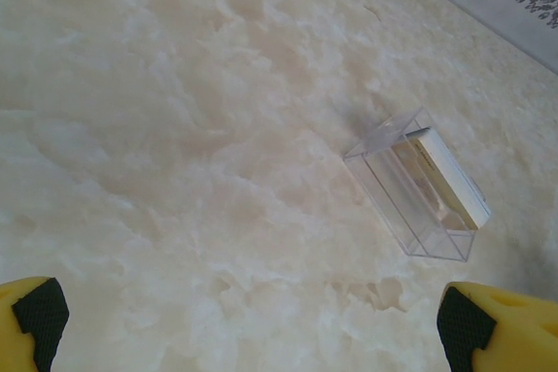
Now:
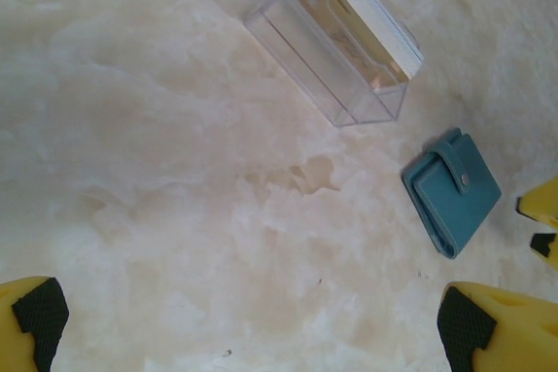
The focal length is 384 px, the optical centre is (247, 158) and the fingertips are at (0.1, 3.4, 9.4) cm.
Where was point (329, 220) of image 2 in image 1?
[395, 338]
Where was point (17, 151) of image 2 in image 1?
[179, 233]
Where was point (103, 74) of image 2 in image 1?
[242, 185]
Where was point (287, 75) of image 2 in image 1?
[371, 204]
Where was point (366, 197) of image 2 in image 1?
[428, 324]
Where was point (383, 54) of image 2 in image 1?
[458, 205]
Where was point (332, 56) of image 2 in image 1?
[413, 197]
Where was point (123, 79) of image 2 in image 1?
[255, 191]
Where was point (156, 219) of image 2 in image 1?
[263, 306]
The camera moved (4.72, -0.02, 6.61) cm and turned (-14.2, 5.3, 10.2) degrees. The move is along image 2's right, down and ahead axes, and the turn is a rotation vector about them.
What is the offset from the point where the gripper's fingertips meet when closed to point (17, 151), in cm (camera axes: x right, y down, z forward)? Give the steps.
In image 1: (179, 233)
Lens distortion: small
Without the rotation = (179, 233) rotated by (14.2, -5.3, -10.2) degrees = (150, 152)
Parallax in x = 150 − 17 = 133 px
Pixels from centre = 150 − 247 = -97 px
Depth = (focal length × move right − pixels from centre × move ahead) / parallax = (384 × 4.72 − (-97) × 6.61) / 133 = (1812.48 − (-641.17)) / 133 = 2453.65 / 133 = 18.4 cm
Right of the camera ≈ -11.2 cm
Down from the camera ≈ -0.4 cm
From the fingertips = (right, down, depth) − fingertips = (-11.2, -0.4, 18.4) − (0.1, 3.4, 9.4) = (-11.3, -3.8, 9.0) cm
Would the fingertips close on that exact spot? no
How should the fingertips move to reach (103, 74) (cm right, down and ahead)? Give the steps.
In image 1: (242, 185)
Lens distortion: small
Without the rotation = (242, 185) rotated by (14.2, -5.3, -10.2) degrees = (202, 93)
Parallax in x = 202 − 103 = 99 px
Pixels from centre = 202 − 247 = -45 px
Depth = (focal length × move right − pixels from centre × move ahead) / parallax = (384 × 4.72 − (-45) × 6.61) / 99 = (1812.48 − (-297.45)) / 99 = 2109.93 / 99 = 21.3 cm
Right of the camera = (x − centre x) × depth / focal length = (103 − 247) × 21.3 / 384 = -8.0 cm
Down from the camera = (y − centre y) × depth / focal length = (74 − 158) × 21.3 / 384 = -4.7 cm
From the fingertips = (right, down, depth) − fingertips = (-8.0, -4.7, 21.3) − (0.1, 3.4, 9.4) = (-8.1, -8.1, 11.9) cm
Would the fingertips close on that exact spot? no
